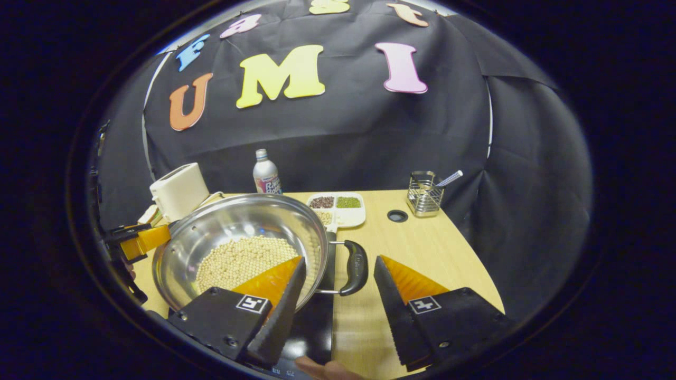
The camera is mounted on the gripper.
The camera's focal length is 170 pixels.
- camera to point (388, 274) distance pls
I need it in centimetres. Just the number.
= 10.8
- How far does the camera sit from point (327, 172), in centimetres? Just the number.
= 66.3
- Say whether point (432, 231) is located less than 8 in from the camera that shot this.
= no
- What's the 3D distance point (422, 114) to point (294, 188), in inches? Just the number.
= 24.4
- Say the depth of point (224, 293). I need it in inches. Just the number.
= 2.5
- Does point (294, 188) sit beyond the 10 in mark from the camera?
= yes
